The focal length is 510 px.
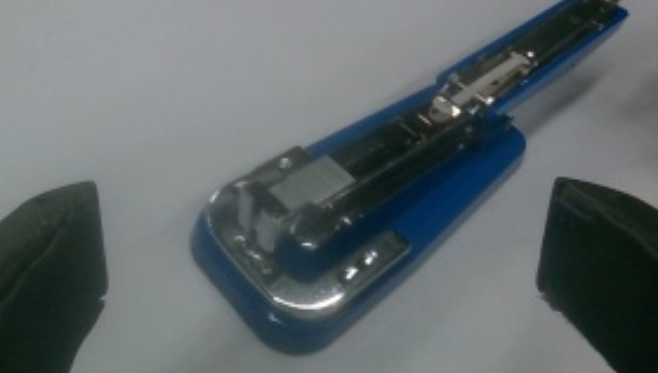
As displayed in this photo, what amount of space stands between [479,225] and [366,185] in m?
0.058

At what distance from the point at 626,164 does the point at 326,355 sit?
0.158 m

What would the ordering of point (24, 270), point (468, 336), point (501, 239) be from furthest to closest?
point (501, 239)
point (468, 336)
point (24, 270)

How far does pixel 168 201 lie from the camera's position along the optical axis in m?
0.172

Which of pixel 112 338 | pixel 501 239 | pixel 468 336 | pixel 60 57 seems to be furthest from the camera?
pixel 60 57

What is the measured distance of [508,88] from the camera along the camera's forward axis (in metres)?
0.196

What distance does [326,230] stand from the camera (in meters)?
0.146

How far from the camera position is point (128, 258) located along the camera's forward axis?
15.5 cm

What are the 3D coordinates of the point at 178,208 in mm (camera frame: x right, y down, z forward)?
(-52, 8, 171)

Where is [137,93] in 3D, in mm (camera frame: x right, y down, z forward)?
(-79, -39, 204)

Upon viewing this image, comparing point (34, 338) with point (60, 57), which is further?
point (60, 57)

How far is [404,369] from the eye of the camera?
0.495 feet

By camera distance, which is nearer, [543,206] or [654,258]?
[654,258]

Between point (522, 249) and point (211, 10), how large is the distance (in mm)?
180

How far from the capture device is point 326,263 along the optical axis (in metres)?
0.148

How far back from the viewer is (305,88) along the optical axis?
22.4 centimetres

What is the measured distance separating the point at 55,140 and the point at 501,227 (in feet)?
0.548

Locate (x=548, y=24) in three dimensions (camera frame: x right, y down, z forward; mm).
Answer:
(91, -68, 223)

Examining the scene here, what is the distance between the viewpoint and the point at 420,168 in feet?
0.562

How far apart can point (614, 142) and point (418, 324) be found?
13.7 centimetres

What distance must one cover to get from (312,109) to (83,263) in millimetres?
147

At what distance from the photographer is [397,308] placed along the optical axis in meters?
0.163

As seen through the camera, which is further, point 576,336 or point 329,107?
point 329,107
